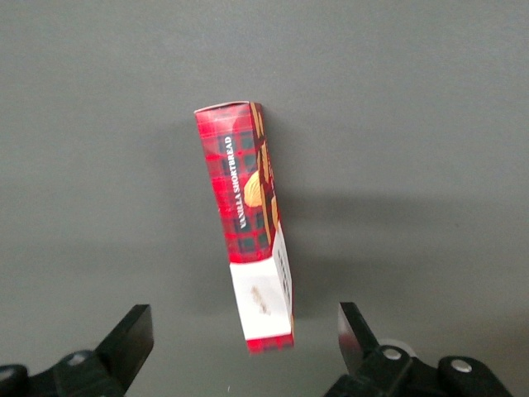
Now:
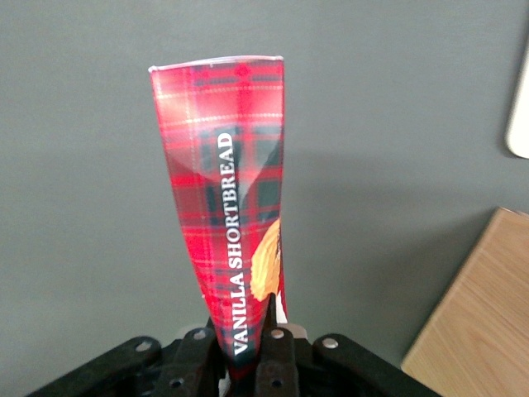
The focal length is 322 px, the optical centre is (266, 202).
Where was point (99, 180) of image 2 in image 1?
[72, 232]
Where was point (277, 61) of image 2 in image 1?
moved
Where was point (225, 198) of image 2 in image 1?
moved
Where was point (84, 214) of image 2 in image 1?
[50, 278]
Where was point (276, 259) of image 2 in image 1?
moved
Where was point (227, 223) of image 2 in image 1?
moved
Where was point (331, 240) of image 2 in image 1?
[395, 323]
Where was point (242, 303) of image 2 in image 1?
moved
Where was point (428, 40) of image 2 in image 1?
out of view
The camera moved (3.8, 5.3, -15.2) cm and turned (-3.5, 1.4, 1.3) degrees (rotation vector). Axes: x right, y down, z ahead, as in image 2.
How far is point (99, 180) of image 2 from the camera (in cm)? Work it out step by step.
Same point in image 1: (72, 232)
Lens distortion: small
Corrected for the turn = (72, 232) rotated by (3.5, -1.4, -1.3) degrees = (62, 217)
Disparity in x = 62 - 99 = -37 px
Pixels from centre = 62 - 266 = -204 px
Depth = (focal length × move right - pixels from centre × move ahead) / disparity = (322 × 3.8 - (-204) × (-15.2)) / (-37) = (1223.6 - 3100.8) / (-37) = -1877.2 / (-37) = 50.7 cm
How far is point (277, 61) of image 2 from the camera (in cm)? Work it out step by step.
Same point in image 1: it moved, so can't triangulate
Estimated depth ≈ 9.2 cm
